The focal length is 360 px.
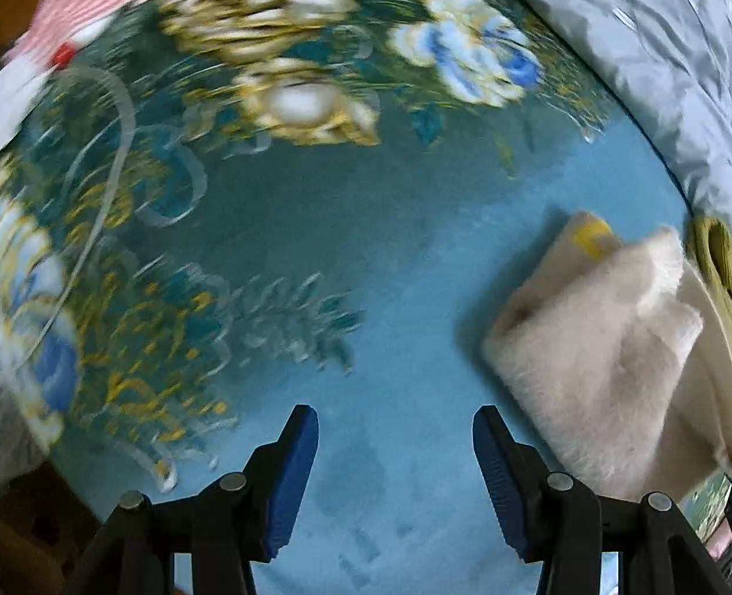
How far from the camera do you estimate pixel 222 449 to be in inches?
8.65

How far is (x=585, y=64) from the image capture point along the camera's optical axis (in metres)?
0.349

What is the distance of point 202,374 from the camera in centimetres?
22.2

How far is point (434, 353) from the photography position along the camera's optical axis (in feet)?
0.867

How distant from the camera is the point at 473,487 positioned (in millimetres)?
263

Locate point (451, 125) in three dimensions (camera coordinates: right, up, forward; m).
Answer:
(0.073, 0.156, 0.289)

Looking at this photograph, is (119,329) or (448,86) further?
(448,86)

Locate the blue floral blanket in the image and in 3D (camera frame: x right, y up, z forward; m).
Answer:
(395, 225), at (0.022, 0.055, 0.267)

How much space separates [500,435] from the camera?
92mm

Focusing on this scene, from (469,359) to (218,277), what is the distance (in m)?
0.198

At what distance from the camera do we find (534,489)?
0.221ft

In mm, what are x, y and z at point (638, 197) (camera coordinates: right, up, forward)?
(344, 138, 347)

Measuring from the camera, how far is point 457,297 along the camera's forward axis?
274 mm

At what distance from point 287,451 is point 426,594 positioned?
284mm

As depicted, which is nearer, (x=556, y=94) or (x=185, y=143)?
(x=185, y=143)

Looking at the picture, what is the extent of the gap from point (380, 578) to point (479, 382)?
0.192 meters

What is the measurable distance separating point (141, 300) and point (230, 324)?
0.070 meters

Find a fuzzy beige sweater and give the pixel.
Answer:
(616, 341)

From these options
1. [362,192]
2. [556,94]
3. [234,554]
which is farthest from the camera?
[556,94]
